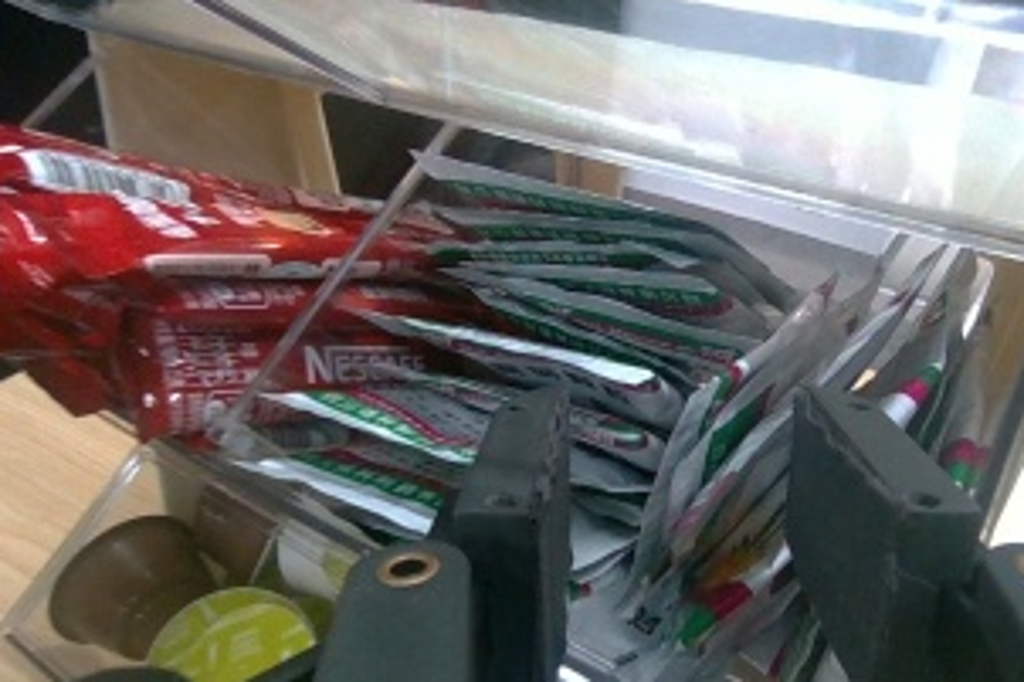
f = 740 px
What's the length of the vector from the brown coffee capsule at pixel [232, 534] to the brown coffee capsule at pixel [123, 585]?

37mm

